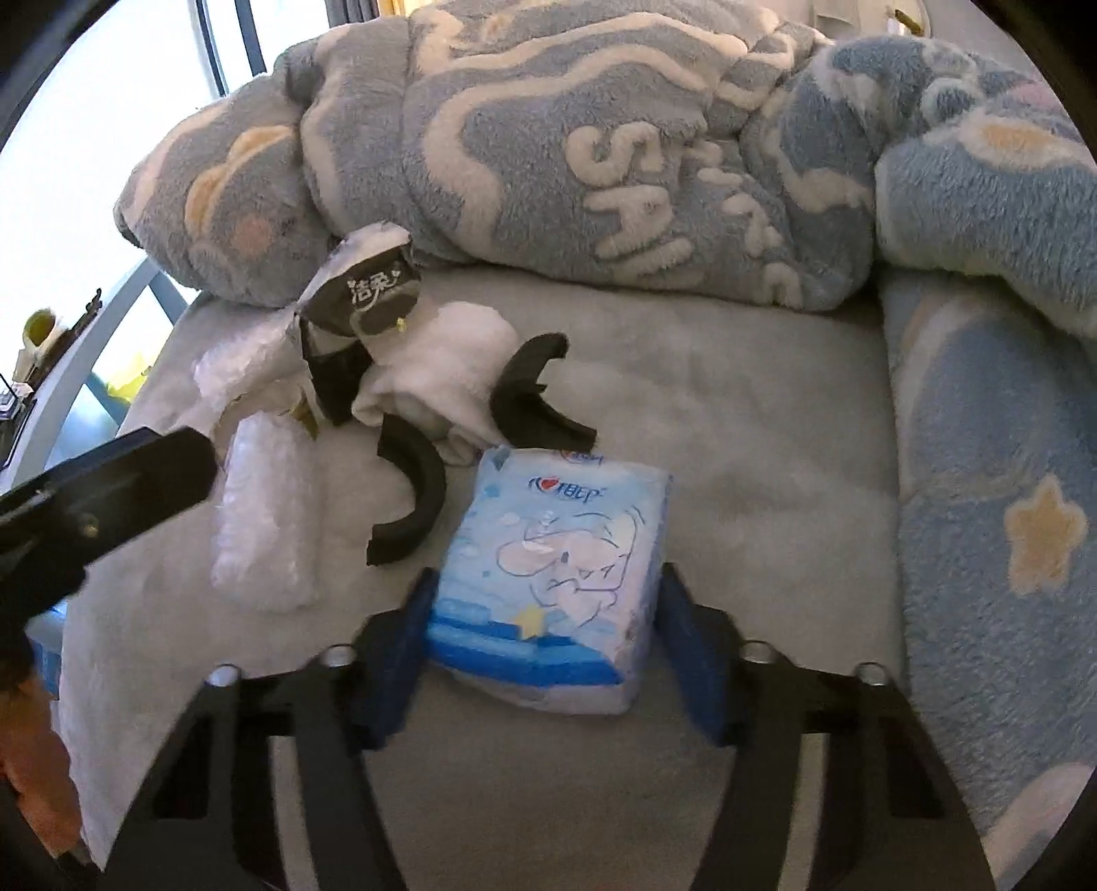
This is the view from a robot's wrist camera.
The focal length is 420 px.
Need the farther of the blue tissue pack at x=542, y=614 and the white cloth at x=436, y=378 from the camera.
[A] the white cloth
[B] the blue tissue pack

A

Could you tell me the width of the blue tissue pack at x=542, y=614?
[A] 0.054 m
[B] 0.097 m

A

